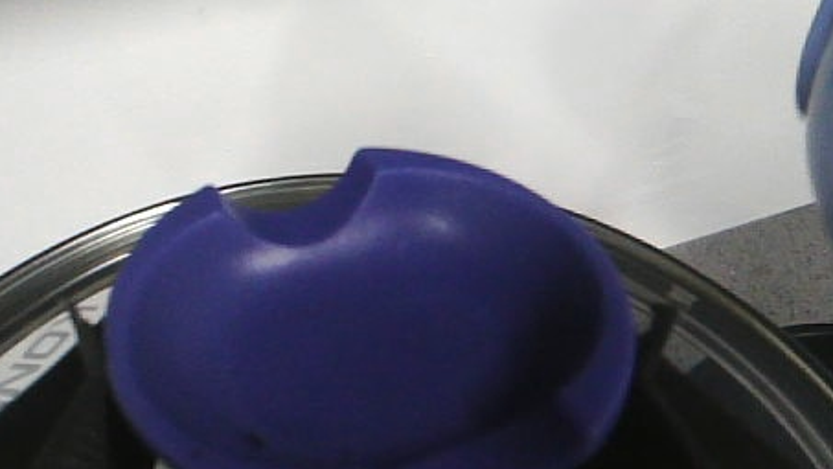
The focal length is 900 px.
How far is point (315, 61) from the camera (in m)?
0.42
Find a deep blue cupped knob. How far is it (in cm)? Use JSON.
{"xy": [394, 354], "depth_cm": 11.5}
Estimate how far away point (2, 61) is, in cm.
36.8
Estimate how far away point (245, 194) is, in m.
0.20
